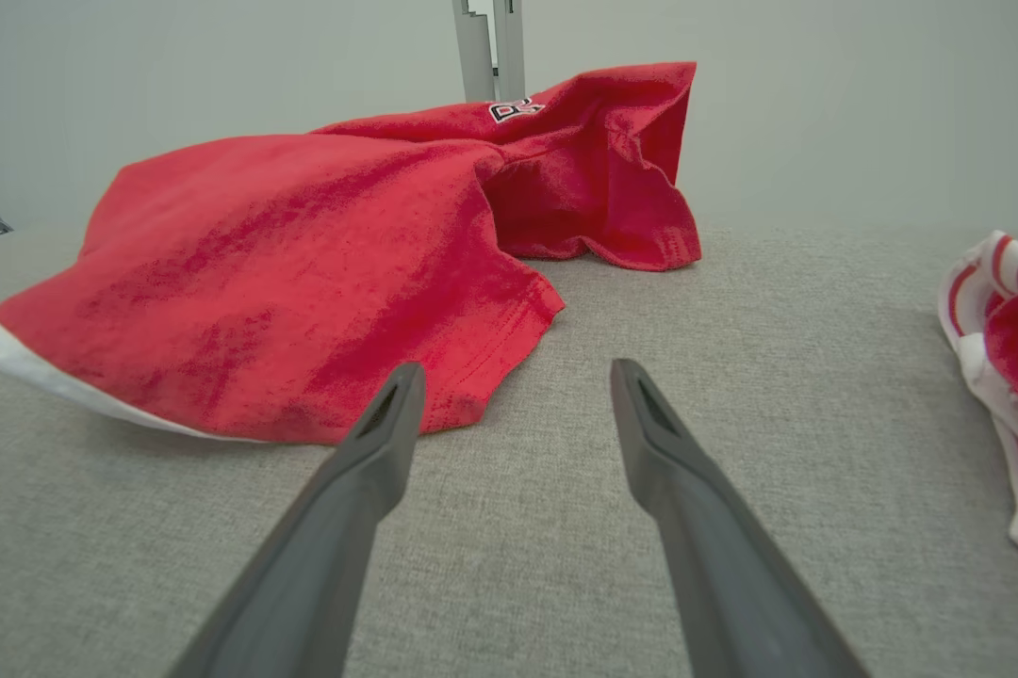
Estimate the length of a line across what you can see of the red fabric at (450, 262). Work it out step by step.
True span ~ 28.0 cm
Edges: (21, 341), (692, 218)
Span in pixels = sqrt((692 - 21)**2 + (341 - 218)**2) = 682 px
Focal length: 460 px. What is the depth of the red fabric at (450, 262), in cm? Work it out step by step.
Distance = focal length * true span / span in pixels = 460 * 28.0 / 682 = 18.9 cm
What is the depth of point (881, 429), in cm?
16.4
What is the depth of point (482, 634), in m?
0.126
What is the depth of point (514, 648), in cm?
12.3
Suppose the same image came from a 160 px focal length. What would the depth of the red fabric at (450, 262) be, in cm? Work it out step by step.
Distance = focal length * true span / span in pixels = 160 * 28.0 / 682 = 6.6 cm
